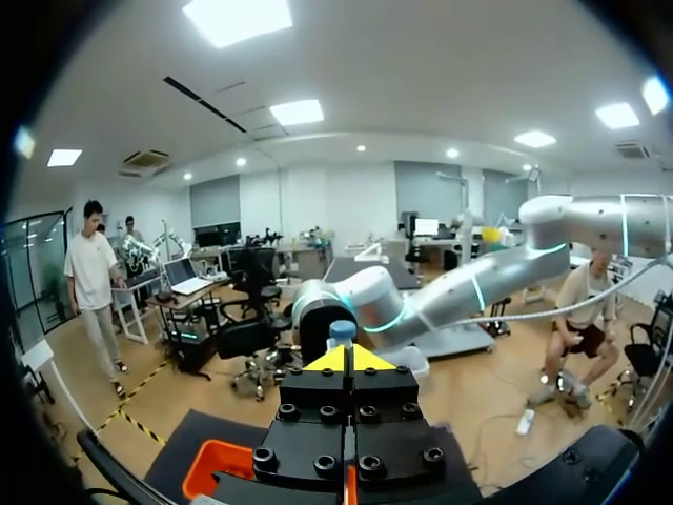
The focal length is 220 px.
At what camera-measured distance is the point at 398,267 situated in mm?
2036

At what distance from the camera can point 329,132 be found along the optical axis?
3022mm

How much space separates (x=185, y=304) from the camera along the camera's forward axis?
1.318 meters

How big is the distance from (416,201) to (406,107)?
280.3cm

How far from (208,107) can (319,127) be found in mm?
1724

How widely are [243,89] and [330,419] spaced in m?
2.525

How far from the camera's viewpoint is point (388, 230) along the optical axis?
4952 mm

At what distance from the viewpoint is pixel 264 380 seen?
5.211ft

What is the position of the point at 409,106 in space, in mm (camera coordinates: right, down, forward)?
(783, -1964, 2226)

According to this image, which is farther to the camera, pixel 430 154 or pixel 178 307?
pixel 430 154

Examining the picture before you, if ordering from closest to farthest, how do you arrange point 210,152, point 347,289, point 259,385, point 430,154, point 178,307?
point 347,289 → point 178,307 → point 259,385 → point 210,152 → point 430,154

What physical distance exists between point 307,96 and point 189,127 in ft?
5.202

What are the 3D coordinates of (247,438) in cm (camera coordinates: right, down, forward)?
(-23.4, 41.1, 36.5)

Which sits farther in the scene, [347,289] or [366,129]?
[366,129]

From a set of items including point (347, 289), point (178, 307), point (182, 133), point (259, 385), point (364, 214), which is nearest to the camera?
point (347, 289)

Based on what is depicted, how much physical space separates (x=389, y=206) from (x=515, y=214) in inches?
143.73

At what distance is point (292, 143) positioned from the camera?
320.0cm

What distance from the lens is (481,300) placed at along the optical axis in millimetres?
362

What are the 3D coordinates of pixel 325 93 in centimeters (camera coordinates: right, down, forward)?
(-23.7, -185.0, 190.8)

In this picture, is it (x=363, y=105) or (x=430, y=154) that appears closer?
(x=363, y=105)

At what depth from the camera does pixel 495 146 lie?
3043 millimetres

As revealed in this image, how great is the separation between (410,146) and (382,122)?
3.414 ft

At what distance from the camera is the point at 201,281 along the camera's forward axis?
176.3 cm
